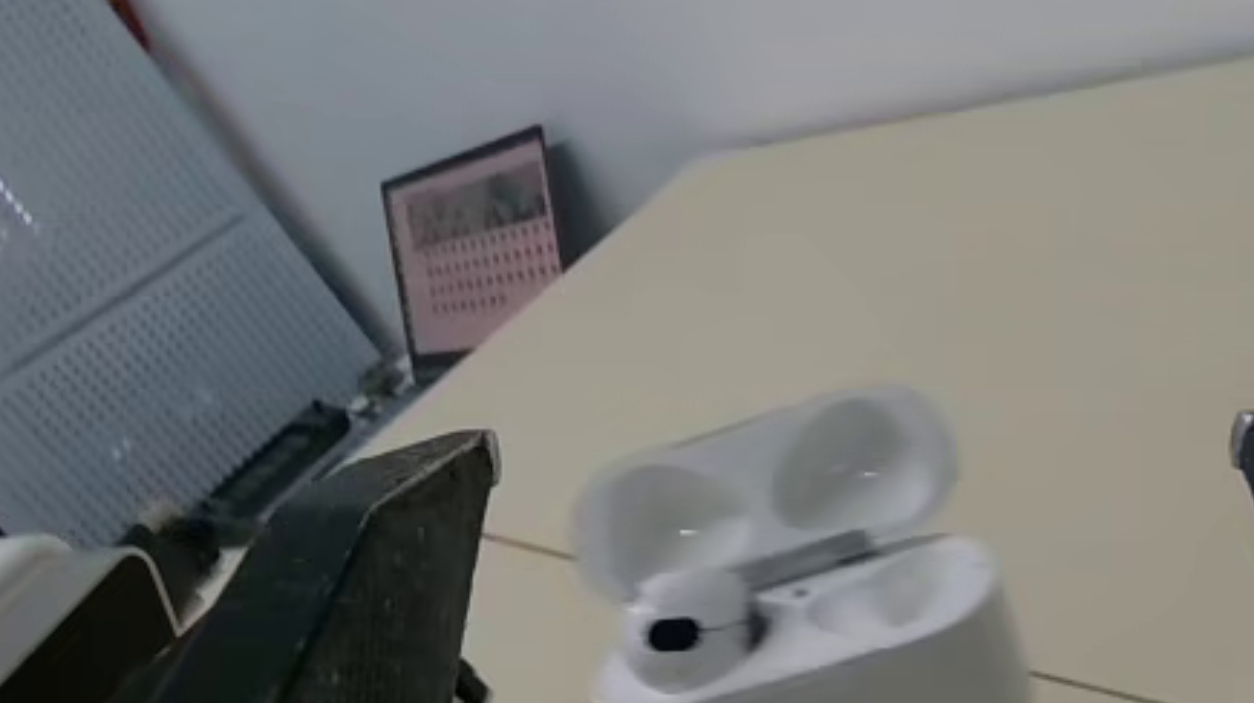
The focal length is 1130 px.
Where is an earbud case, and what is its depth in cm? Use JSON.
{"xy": [883, 652], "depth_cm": 12.7}
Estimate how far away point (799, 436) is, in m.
0.147
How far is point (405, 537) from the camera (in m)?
0.079
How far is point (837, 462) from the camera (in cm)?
15.0
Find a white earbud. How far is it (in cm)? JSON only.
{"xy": [693, 623], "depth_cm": 13.6}
